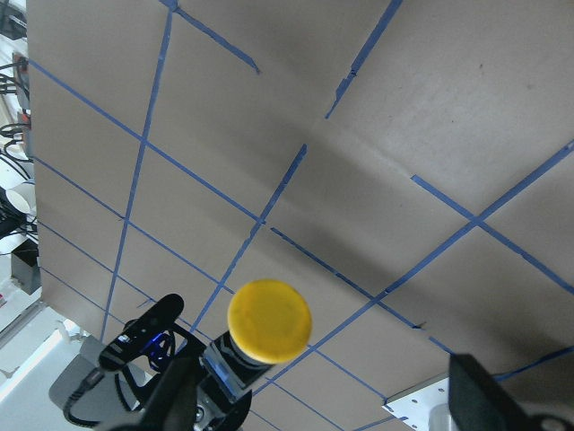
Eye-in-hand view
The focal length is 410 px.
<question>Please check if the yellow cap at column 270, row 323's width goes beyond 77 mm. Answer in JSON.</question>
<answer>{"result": false}</answer>
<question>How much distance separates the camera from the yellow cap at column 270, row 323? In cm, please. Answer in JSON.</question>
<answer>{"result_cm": 26.8}</answer>
